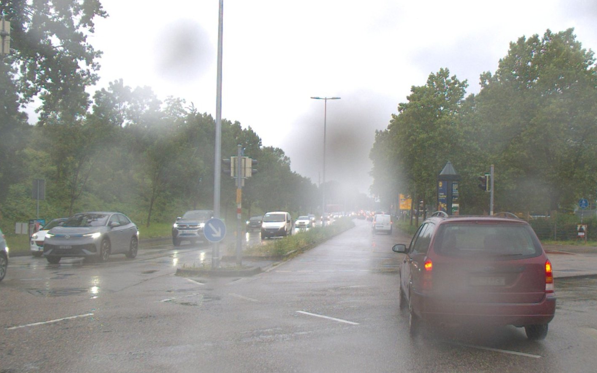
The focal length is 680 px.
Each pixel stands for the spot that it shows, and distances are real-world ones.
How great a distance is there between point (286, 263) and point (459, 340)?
14059mm

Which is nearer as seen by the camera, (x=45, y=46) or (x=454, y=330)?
(x=454, y=330)

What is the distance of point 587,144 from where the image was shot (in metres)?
50.1

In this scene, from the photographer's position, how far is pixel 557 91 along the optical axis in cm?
5350

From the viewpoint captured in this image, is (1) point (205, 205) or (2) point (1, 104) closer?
(1) point (205, 205)

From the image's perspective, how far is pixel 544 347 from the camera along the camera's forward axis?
23.4 ft

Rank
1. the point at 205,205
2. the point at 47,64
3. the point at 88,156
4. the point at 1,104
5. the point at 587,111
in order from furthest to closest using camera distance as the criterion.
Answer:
the point at 587,111 > the point at 88,156 > the point at 47,64 > the point at 1,104 > the point at 205,205

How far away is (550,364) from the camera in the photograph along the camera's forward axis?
6.85 m

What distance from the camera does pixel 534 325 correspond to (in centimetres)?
707

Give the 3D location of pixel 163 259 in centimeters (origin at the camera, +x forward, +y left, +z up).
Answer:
(1729, 339, -176)

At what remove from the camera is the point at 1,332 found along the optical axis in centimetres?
867

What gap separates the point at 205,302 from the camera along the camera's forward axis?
57.1 feet

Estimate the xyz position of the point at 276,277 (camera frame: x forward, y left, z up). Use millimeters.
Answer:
(16730, 532, -2126)

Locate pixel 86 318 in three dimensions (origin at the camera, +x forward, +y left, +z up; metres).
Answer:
(9.89, 3.03, -1.81)

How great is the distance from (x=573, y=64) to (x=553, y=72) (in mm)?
1665

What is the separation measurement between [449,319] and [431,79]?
169ft

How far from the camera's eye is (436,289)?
7.35m

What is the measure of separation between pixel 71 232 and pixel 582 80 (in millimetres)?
41845

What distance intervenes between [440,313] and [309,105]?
36.2ft

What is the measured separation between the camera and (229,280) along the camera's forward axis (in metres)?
17.4

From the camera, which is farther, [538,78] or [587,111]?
[538,78]

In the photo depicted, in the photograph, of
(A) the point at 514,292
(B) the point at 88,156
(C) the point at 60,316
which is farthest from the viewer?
(B) the point at 88,156

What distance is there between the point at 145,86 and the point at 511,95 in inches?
1391
